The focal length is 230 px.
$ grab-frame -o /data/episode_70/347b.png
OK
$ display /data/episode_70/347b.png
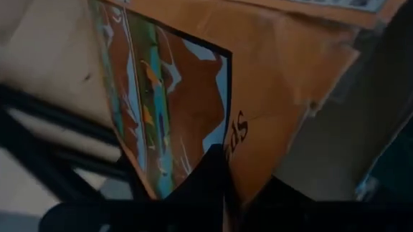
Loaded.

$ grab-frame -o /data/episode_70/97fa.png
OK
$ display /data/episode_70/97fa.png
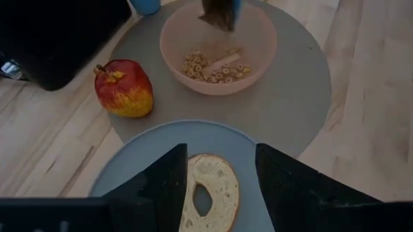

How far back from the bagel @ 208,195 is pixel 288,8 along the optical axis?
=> 17.8 cm
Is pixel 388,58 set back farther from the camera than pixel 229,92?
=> yep
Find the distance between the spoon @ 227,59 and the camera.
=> 40.7 cm
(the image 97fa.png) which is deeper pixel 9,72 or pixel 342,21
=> pixel 342,21
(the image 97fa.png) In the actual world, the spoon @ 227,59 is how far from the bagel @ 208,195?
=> 23.1 cm
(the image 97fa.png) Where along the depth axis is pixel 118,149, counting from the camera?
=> 33.9 cm
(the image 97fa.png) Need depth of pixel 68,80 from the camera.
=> 39.5 cm
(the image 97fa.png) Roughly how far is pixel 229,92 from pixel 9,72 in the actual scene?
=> 36.0 cm
